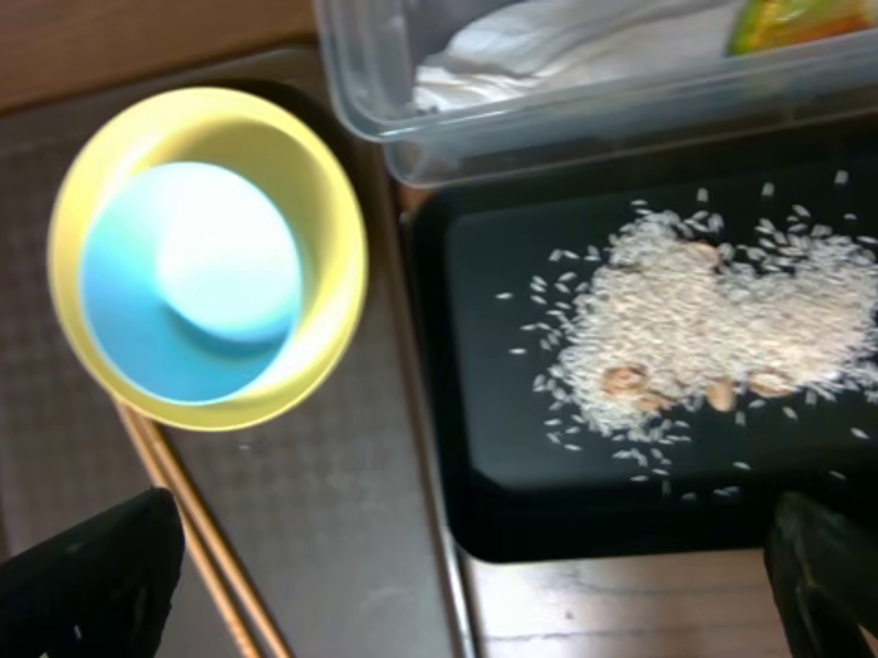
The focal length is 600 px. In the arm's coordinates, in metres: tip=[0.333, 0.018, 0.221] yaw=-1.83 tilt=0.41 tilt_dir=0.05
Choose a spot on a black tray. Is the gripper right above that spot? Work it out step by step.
Black tray: pixel (547, 503)
Going straight down, the gripper lands at: (525, 375)
Offset right in the picture: about 0.012 m
Offset up in the picture: about -0.070 m
Picture right, in the arm's axes = (cos(yaw), sin(yaw)) = (cos(-1.83), sin(-1.83)) = (-0.256, -0.967)
Picture up, in the arm's axes = (-sin(yaw), cos(yaw)) = (0.967, -0.256)
Move = offset right * picture right + offset up * picture up = 0.012 * (-0.256, -0.967) + (-0.070) * (0.967, -0.256) = (-0.071, 0.006) m
Target = tip + move = (0.333, 0.018) + (-0.071, 0.006) = (0.262, 0.024) m
Length of the move = sqrt((-0.071)^2 + 0.006^2) = 0.071 m
Lined up (within 0.02 m)? 0.071 >= 0.02, so no
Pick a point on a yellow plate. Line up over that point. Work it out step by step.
Yellow plate: pixel (202, 125)
Going straight down, the gripper lands at: (525, 375)
Offset right in the picture: about -0.179 m
Offset up in the picture: about 0.138 m
Picture right, in the arm's axes = (cos(yaw), sin(yaw)) = (cos(-1.83), sin(-1.83)) = (-0.256, -0.967)
Picture up, in the arm's axes = (-sin(yaw), cos(yaw)) = (0.967, -0.256)
Move = offset right * picture right + offset up * picture up = -0.179 * (-0.256, -0.967) + 0.138 * (0.967, -0.256) = (0.179, 0.138) m
Target = tip + move = (0.333, 0.018) + (0.179, 0.138) = (0.512, 0.156) m
Length of the move = sqrt(0.179^2 + 0.138^2) = 0.226 m
Lined up to begin with (within 0.02 m)? 0.226 >= 0.02, so no
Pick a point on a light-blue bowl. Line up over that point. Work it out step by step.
Light-blue bowl: pixel (192, 282)
Going straight down, the gripper lands at: (525, 375)
Offset right in the picture: about -0.191 m
Offset up in the picture: about 0.051 m
Picture right, in the arm's axes = (cos(yaw), sin(yaw)) = (cos(-1.83), sin(-1.83)) = (-0.256, -0.967)
Picture up, in the arm's axes = (-sin(yaw), cos(yaw)) = (0.967, -0.256)
Move = offset right * picture right + offset up * picture up = -0.191 * (-0.256, -0.967) + 0.051 * (0.967, -0.256) = (0.098, 0.172) m
Target = tip + move = (0.333, 0.018) + (0.098, 0.172) = (0.431, 0.190) m
Length of the move = sqrt(0.098^2 + 0.172^2) = 0.198 m
Lined up to begin with (within 0.02 m)? 0.198 >= 0.02, so no
